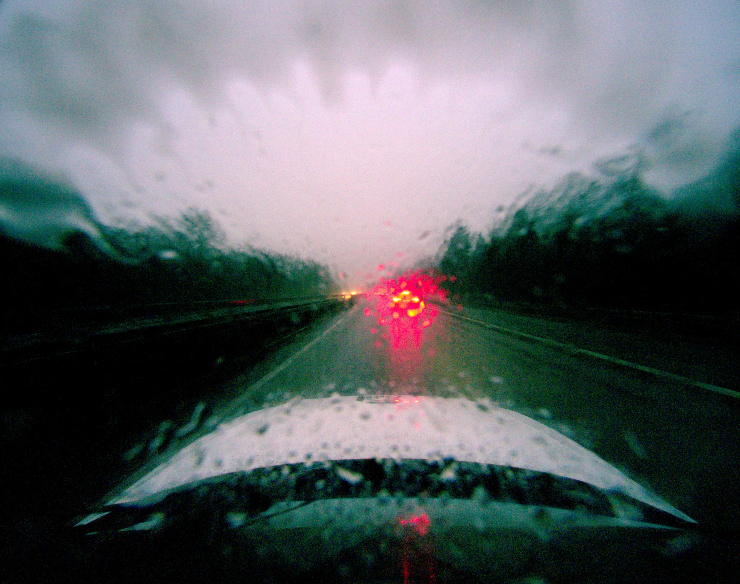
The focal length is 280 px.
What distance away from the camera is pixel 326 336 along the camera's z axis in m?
10.4

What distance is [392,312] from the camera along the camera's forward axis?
59.5 feet

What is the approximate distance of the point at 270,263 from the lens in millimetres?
11300

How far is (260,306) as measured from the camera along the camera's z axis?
10.2 metres

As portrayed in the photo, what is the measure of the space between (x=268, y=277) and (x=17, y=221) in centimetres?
2767

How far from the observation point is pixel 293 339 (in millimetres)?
9687

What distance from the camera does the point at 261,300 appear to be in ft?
31.7

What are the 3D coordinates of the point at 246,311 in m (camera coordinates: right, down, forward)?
(-4.19, 0.68, 9.03)

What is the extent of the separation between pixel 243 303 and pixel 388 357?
4820 mm

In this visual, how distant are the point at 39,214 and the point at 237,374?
102 feet

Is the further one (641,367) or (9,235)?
(9,235)

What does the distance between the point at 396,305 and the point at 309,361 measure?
12.1 m

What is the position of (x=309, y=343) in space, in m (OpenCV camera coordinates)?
(-2.00, 1.60, 8.40)

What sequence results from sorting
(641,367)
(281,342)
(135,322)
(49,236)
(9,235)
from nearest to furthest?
(135,322) < (641,367) < (281,342) < (9,235) < (49,236)

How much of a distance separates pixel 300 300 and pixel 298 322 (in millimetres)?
3086

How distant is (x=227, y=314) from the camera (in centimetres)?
788

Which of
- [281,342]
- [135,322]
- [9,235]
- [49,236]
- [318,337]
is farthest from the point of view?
[49,236]

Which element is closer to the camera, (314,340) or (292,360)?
(292,360)

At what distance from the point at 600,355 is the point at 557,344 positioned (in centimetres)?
138

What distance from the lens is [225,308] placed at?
740cm

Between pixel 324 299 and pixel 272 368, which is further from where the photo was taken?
pixel 324 299

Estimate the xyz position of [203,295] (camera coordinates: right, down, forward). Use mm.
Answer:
(-28267, 783, 45683)

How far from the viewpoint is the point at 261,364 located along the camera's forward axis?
6276mm
